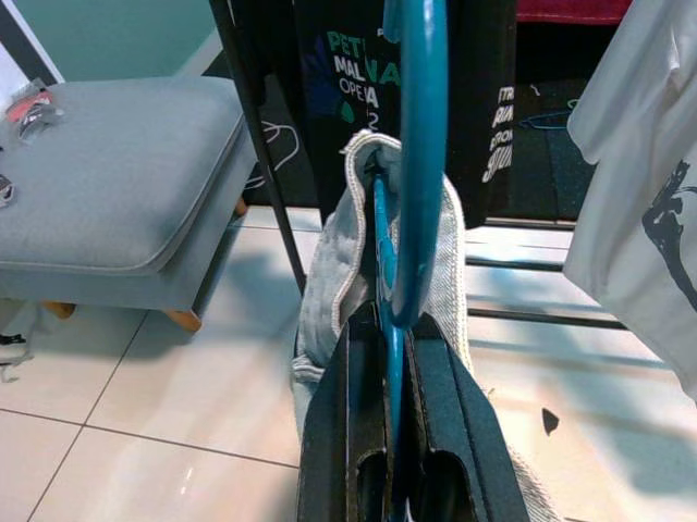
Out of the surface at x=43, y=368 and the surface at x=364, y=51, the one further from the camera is the surface at x=43, y=368.
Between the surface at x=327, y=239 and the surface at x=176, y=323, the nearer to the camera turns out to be the surface at x=327, y=239.
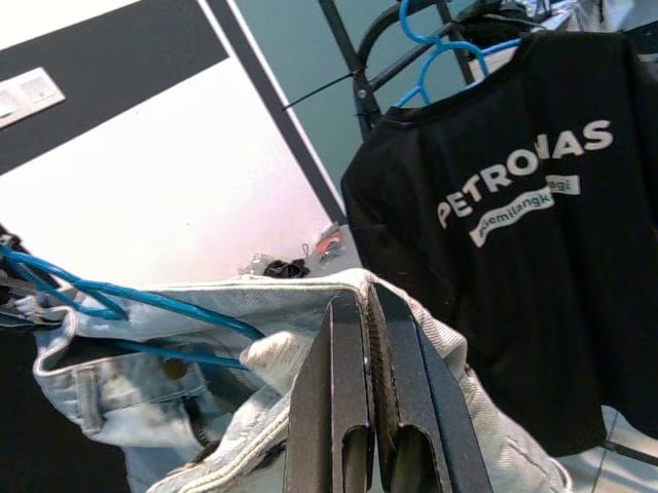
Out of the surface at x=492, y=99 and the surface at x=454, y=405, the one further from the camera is the surface at x=492, y=99.
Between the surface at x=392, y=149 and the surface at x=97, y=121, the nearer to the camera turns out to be the surface at x=392, y=149.
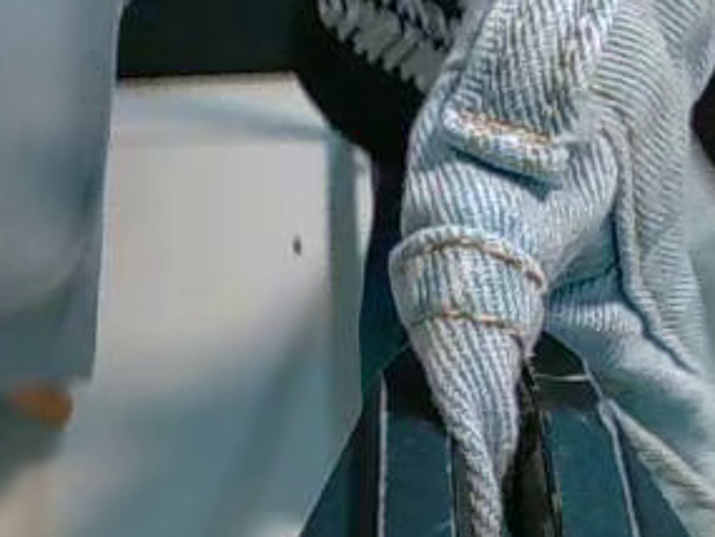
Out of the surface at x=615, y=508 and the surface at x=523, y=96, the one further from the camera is the surface at x=523, y=96.
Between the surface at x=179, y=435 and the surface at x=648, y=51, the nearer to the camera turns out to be the surface at x=648, y=51.
